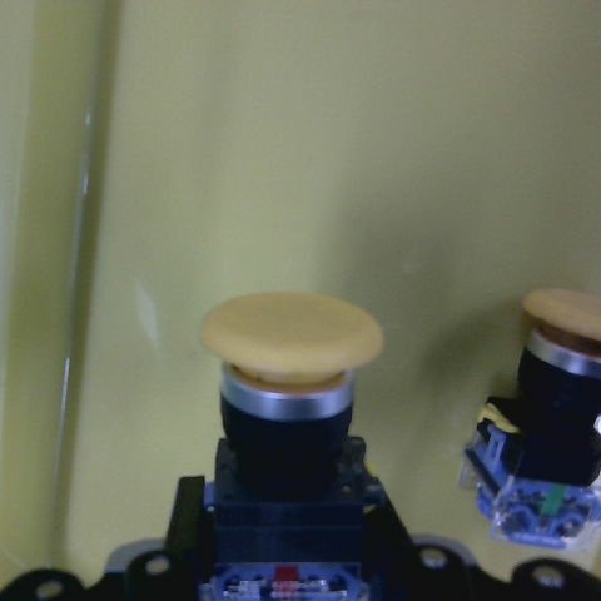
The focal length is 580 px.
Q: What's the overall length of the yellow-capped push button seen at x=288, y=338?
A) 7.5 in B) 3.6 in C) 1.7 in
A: C) 1.7 in
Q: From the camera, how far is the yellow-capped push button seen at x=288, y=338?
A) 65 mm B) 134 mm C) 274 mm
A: B) 134 mm
